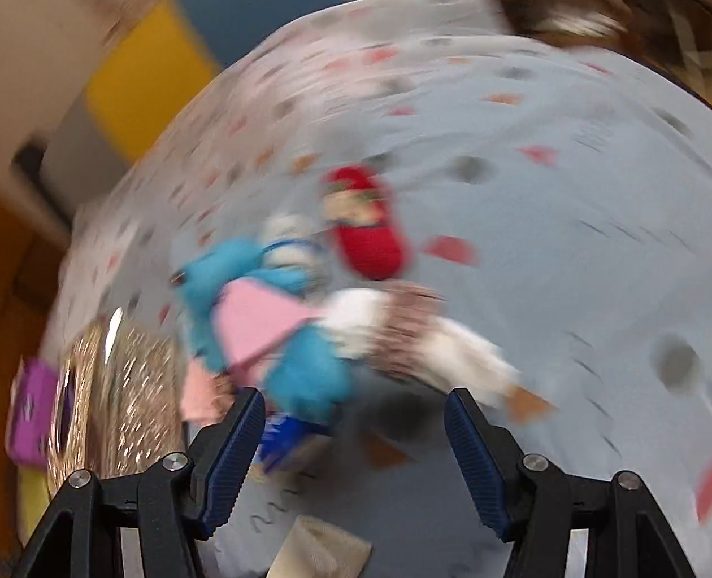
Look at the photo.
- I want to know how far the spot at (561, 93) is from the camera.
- 26.0 centimetres
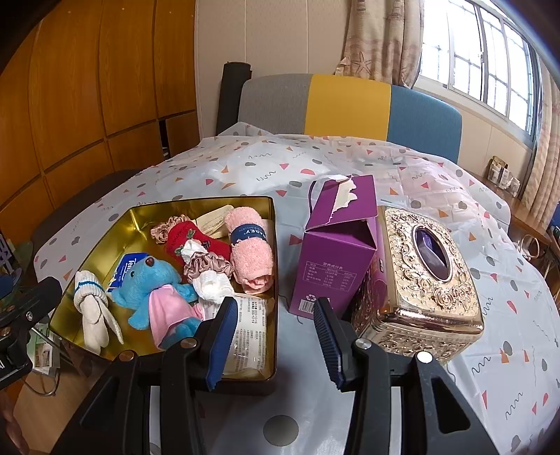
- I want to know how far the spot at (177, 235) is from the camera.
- 25.6 centimetres
